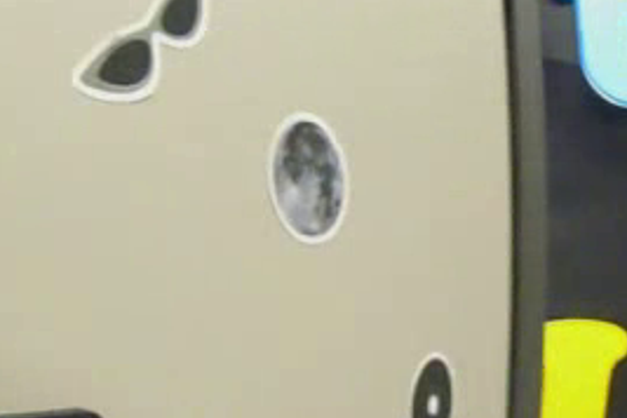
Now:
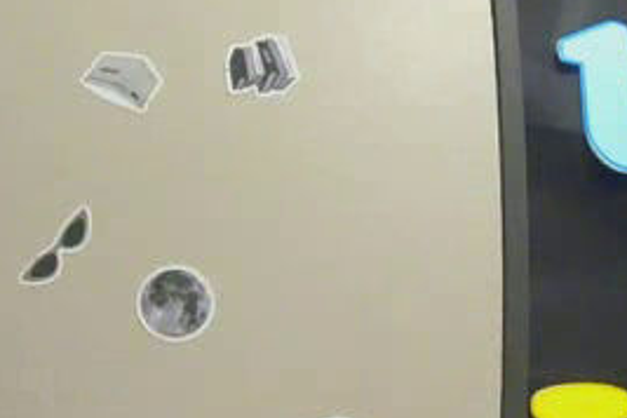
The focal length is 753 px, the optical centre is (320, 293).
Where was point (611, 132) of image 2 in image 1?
[608, 66]
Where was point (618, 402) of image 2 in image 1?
[615, 340]
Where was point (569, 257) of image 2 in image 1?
[563, 193]
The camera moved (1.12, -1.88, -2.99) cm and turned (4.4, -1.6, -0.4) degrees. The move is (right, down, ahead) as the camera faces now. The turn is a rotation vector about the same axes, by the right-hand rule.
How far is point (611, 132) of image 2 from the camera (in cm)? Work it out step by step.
Same point in image 1: (608, 66)
Lens distortion: too large to triangulate
Estimated depth ≈ 100.2 cm
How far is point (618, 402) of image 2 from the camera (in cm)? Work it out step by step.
Same point in image 1: (615, 340)
Lens distortion: too large to triangulate
Estimated depth ≈ 97.7 cm
